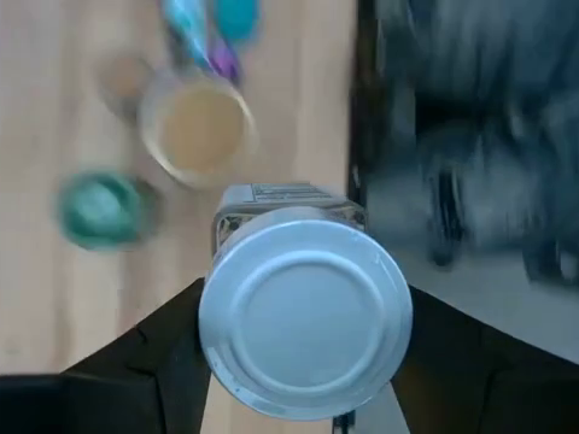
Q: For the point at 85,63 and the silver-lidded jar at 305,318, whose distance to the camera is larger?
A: the point at 85,63
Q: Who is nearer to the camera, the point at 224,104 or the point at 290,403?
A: the point at 290,403
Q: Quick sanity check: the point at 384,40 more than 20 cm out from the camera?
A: yes
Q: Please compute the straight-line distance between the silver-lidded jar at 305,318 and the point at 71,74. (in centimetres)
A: 30.9 cm
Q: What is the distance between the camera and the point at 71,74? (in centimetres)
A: 29.5 cm
